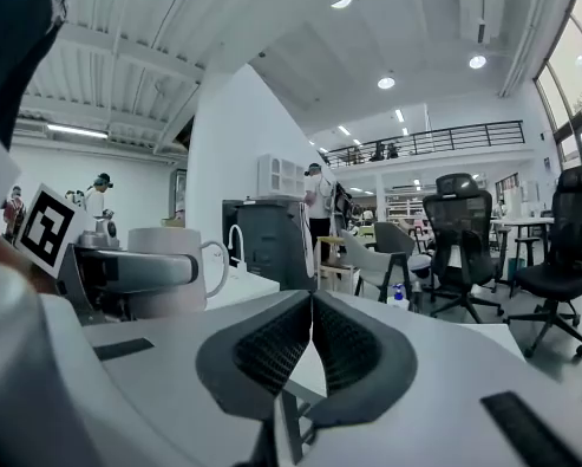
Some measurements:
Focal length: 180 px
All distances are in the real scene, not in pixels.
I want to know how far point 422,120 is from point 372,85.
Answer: 2.52 meters
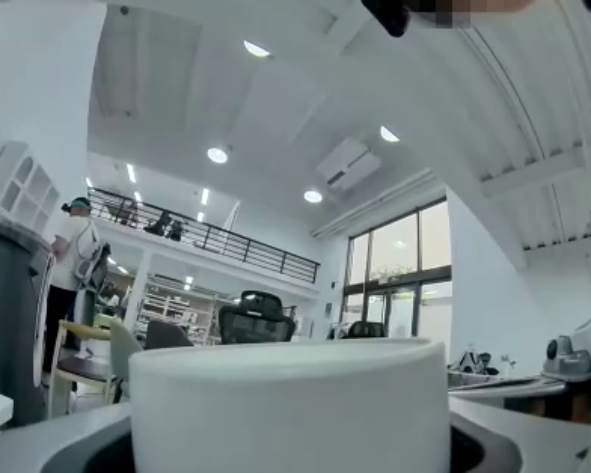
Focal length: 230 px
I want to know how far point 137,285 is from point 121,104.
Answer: 4.82 meters
